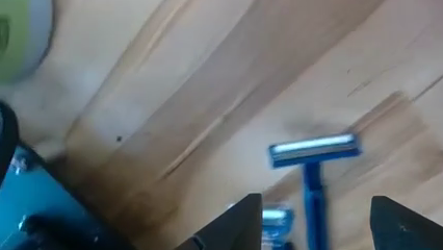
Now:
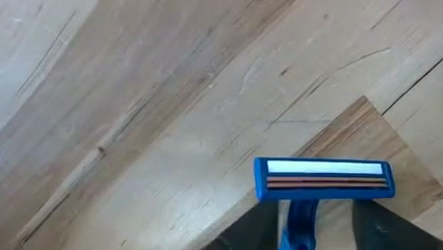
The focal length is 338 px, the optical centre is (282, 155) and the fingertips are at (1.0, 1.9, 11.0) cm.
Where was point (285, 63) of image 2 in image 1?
[347, 66]
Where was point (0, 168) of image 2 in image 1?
[161, 125]
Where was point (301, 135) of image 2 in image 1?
[354, 115]
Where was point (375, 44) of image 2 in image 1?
[408, 56]
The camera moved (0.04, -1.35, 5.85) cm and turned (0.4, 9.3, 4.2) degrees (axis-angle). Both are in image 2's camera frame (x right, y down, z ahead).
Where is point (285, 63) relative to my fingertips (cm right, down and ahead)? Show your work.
Same point in image 1: (347, 66)
Lens distortion: small
Corrected for the turn = (347, 66) rotated by (-0.4, -9.3, -4.2) degrees = (285, 67)
Shift in y = 67 - 63 = 4 px, too small to triangulate
Depth by eye: about 9.9 cm
Right of the camera = (x - centre x) * depth / focal length = (285 - 282) * 9.9 / 338 = 0.1 cm
Down from the camera = (y - centre y) * depth / focal length = (63 - 155) * 9.9 / 338 = -2.7 cm
From the fingertips = (right, down, depth) - fingertips = (0.1, -2.7, 9.9) - (1.0, 1.9, 11.0) = (-0.9, -4.6, -1.1) cm
Between the fingers? no
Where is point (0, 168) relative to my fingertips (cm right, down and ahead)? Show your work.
Same point in image 1: (161, 125)
Lens distortion: small
Corrected for the turn = (161, 125) rotated by (-0.4, -9.3, -4.2) degrees = (93, 137)
Shift in x = 93 - 0 = 93 px
Pixels from centre = 93 - 282 = -189 px
Depth = (focal length * move right - pixels from centre * move ahead) / shift = (338 * 0.04 - (-189) * 5.85) / 93 = (13.52 - (-1105.65)) / 93 = 1119.17 / 93 = 12.0 cm
Right of the camera: about -10.2 cm
Down from the camera: about 0.5 cm
From the fingertips = (right, down, depth) - fingertips = (-10.2, 0.5, 12.0) - (1.0, 1.9, 11.0) = (-11.2, -1.4, 1.0) cm
Between the fingers? no
